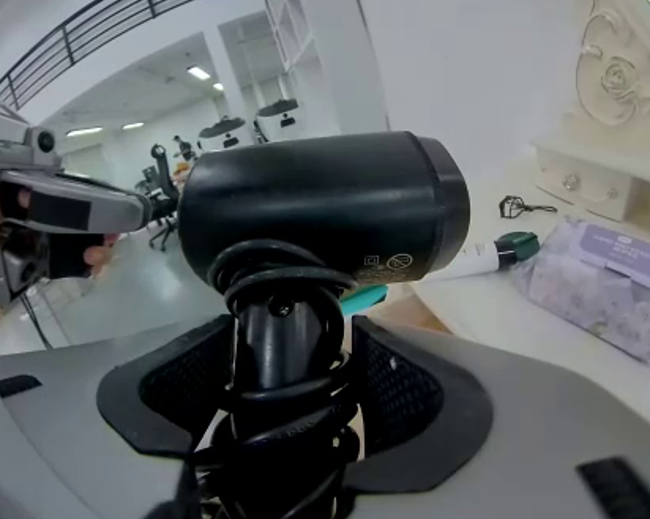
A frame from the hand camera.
Tell me the distance from the viewpoint to point <104, 87>. Measure in meters. Number only.
2.06

Camera-to-point <76, 188> range, in meters? Number only.
0.10

How far away from the viewer does point <122, 134> sit, in meters? Number only.
3.44

Please tell me whether point <281, 369> or point <156, 199> is farther from the camera.
point <156, 199>

Give me the range from the camera to point <205, 41>. Measure in meters. Number only.
2.04

I want to know how far point <191, 179> is from the camera. Measure in meters. Number only.
0.08

dist point <104, 87> to point <76, 188>, in meters? Number only.
4.47

